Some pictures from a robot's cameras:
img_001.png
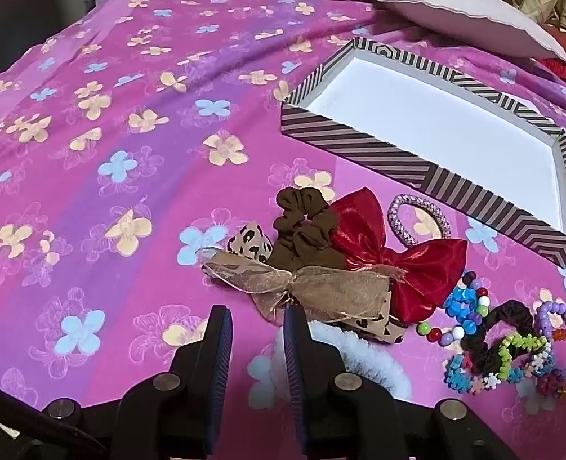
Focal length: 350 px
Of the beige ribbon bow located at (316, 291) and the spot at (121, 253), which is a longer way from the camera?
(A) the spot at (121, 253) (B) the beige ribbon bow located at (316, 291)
A
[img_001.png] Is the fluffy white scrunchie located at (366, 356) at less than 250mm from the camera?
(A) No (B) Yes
B
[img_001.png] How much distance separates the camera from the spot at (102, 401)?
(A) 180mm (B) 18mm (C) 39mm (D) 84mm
A
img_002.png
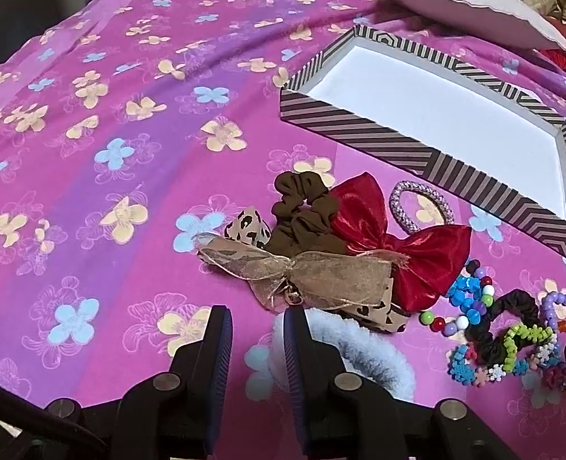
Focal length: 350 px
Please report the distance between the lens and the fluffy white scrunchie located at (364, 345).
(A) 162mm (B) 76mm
A
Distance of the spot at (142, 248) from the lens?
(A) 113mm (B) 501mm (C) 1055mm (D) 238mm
D
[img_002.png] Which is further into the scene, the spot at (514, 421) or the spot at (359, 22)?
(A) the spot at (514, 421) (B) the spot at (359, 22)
B
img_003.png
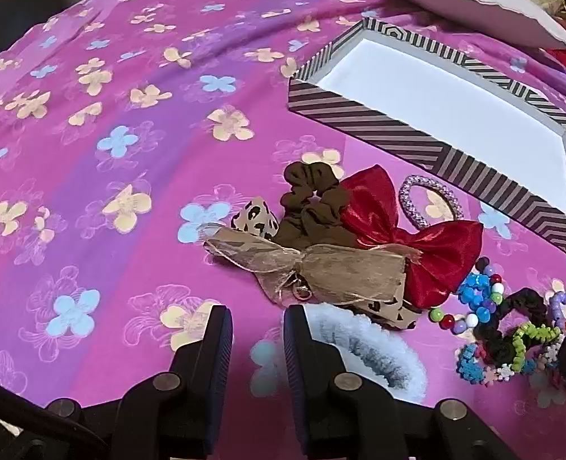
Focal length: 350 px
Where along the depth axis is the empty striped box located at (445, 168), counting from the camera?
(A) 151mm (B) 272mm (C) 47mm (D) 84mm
B
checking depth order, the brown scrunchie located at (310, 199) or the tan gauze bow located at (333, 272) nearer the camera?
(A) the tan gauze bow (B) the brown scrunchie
A
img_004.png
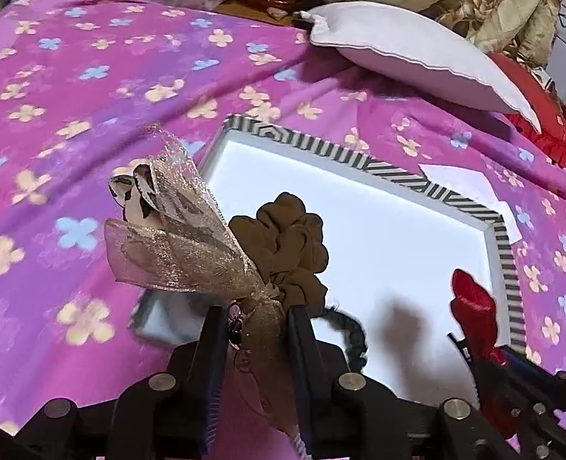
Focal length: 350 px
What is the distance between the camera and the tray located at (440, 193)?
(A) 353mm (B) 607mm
A
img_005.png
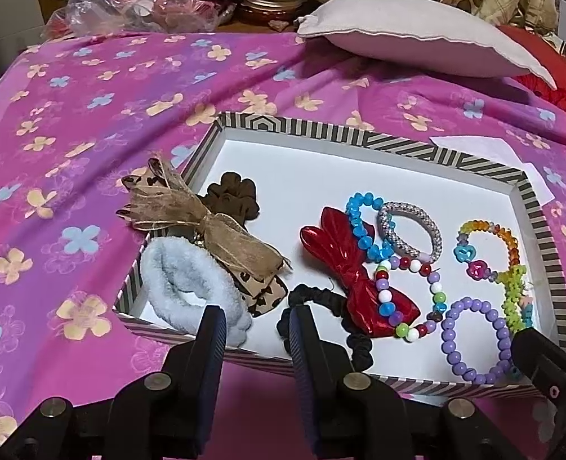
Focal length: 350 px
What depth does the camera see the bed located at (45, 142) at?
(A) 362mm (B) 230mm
A
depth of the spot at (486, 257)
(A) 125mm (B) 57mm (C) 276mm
C
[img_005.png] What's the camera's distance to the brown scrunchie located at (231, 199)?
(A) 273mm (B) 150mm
A
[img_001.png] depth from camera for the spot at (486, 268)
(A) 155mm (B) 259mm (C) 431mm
B
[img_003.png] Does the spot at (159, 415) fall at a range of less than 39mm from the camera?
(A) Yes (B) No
B
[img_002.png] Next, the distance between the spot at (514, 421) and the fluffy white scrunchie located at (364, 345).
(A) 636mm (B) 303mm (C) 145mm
C
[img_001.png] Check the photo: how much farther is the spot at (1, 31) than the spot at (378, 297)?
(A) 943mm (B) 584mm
B
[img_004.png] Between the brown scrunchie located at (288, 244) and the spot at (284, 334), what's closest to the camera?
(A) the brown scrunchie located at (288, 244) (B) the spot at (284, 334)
B
